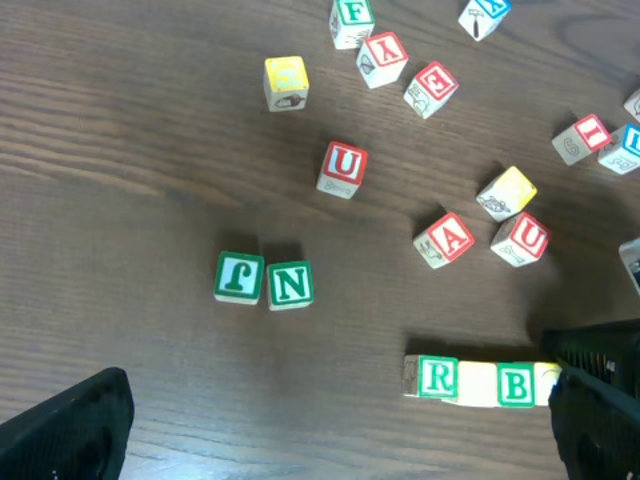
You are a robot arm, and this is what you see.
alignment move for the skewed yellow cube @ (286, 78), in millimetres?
40 mm to the left, then 37 mm up
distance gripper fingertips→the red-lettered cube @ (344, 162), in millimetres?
252 mm
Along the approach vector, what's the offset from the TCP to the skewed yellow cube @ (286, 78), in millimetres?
289 mm
